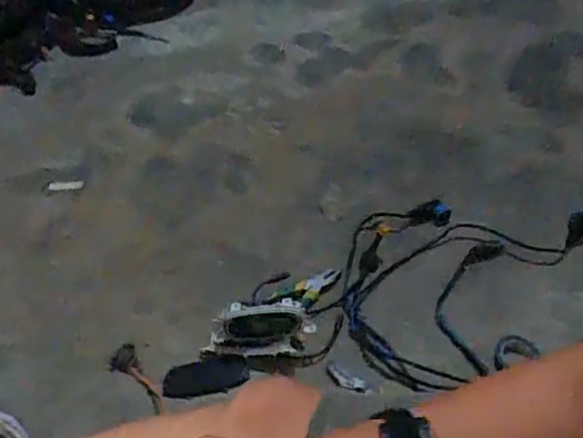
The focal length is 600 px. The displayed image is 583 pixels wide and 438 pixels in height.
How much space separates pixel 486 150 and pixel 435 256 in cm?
22.1

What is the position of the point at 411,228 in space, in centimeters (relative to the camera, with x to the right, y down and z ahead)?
(22.5, 1.8, 112.6)

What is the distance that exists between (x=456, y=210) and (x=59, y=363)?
758 millimetres

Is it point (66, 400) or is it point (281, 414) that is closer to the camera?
point (281, 414)

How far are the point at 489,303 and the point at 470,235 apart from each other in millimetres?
191

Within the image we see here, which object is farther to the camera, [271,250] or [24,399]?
[271,250]

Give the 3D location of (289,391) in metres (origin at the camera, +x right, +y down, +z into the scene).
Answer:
(-0.002, 0.166, 0.581)

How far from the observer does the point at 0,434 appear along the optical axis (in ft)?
2.45

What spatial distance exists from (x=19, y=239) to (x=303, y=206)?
0.51 m

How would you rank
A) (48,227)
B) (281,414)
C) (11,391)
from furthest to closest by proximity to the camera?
(48,227)
(11,391)
(281,414)

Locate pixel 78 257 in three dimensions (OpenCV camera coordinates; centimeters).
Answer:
(-38.8, 7.0, 109.4)

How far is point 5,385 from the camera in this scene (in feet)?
3.00

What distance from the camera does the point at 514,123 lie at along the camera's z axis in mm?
1129

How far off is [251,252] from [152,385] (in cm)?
34.4

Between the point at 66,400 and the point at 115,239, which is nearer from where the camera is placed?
the point at 66,400

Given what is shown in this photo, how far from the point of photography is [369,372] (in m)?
0.93

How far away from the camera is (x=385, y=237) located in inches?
43.27

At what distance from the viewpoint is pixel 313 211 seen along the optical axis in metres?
1.14

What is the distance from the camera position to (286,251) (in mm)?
1178

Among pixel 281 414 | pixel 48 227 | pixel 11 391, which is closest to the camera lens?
pixel 281 414

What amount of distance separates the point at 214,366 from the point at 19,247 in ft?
1.41

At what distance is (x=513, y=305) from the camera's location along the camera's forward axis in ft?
3.19

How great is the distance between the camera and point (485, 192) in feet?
3.94
